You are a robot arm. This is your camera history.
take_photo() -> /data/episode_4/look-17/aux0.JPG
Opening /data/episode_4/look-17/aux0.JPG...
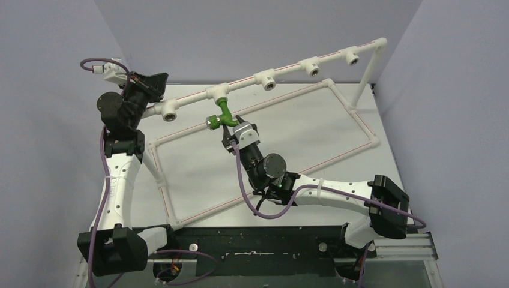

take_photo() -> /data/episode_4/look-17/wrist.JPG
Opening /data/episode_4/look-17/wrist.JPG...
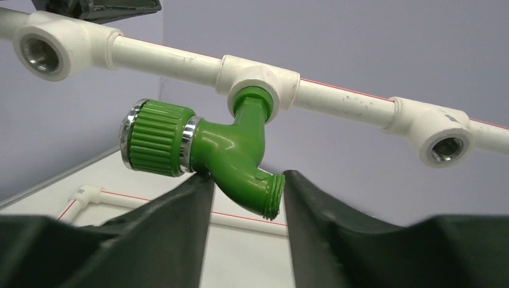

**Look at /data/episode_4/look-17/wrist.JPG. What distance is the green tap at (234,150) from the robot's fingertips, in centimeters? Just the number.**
3.1

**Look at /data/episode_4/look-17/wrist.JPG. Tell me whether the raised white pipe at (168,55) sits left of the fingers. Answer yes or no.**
yes

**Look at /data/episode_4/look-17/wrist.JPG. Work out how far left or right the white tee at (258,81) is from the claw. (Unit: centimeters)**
right 0.6

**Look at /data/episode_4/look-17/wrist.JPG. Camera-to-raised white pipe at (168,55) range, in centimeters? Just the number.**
20.1

